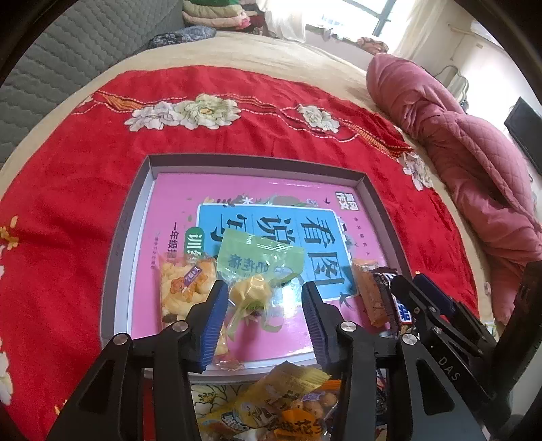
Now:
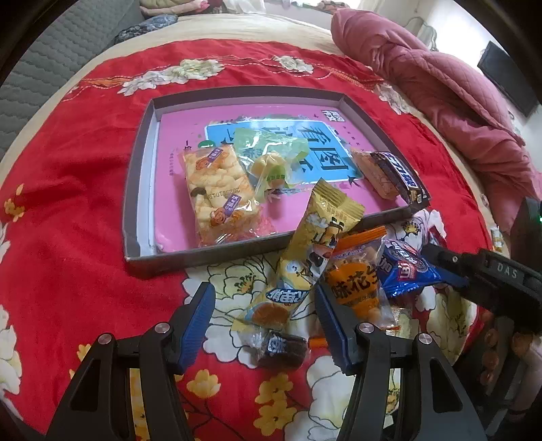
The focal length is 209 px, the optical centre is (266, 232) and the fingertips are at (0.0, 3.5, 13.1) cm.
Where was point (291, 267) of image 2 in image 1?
[246, 406]
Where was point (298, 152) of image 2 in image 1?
[290, 271]
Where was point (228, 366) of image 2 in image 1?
out of view
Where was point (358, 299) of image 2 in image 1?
[301, 437]
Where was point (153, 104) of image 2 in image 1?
[149, 161]
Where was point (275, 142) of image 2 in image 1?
[268, 251]
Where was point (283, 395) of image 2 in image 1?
out of view
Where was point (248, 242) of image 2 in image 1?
[211, 375]
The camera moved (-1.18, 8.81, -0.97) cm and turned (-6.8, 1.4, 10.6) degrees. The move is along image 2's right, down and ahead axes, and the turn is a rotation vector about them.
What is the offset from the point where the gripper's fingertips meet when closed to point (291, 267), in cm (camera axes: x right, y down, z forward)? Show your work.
Match in image 1: (246, 406)
Lens distortion: too large to triangulate
Depth by eye ≈ 13.4 cm
Right of the camera = (x − centre x) × depth / focal length = (291 − 266) × 13.4 / 209 = 1.6 cm
Down from the camera = (y − centre y) × depth / focal length = (267 − 232) × 13.4 / 209 = 2.2 cm
Offset = (right, down, depth) − fingertips = (1.6, 2.2, 13.4) − (0.0, 3.5, 13.1) = (1.6, -1.3, 0.3) cm
Between the fingers? maybe
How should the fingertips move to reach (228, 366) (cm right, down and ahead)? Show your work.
Match in image 1: out of view, so can't triangulate
Depth by eye ≈ 12.0 cm
Right of the camera ≈ -2.6 cm
Down from the camera ≈ 9.1 cm
Offset = (right, down, depth) − fingertips = (-2.6, 9.1, 12.0) − (0.0, 3.5, 13.1) = (-2.6, 5.6, -1.1) cm
Between the fingers? no
